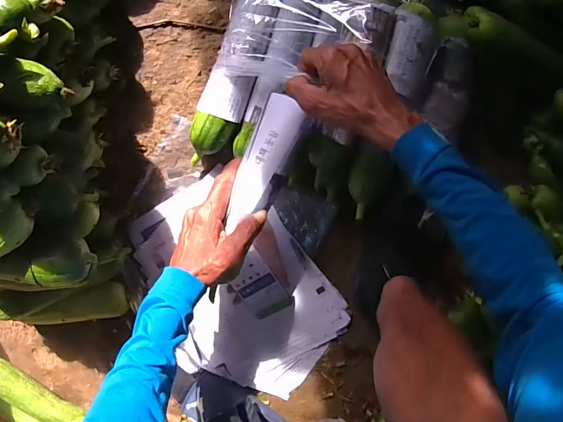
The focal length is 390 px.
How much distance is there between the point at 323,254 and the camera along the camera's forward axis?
59.4 centimetres

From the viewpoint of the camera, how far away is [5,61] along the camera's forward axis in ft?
0.908

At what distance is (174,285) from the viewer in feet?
1.301

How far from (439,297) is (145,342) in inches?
19.53

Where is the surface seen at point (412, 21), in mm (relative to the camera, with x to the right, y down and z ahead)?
(171, -244, 428)

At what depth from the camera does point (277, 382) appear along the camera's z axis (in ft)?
2.088

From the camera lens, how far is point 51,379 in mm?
613

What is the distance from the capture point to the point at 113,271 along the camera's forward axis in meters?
0.504

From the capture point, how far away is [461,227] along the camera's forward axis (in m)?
0.313

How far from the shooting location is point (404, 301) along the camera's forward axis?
1.335 ft

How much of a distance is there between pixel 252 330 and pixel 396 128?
15.98 inches

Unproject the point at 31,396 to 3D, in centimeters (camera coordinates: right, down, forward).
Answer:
(-46.6, 34.1, 54.8)

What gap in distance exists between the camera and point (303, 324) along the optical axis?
61.2 cm

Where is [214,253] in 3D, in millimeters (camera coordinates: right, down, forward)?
(-72, 45, 405)

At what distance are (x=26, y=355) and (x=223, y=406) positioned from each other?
413 millimetres
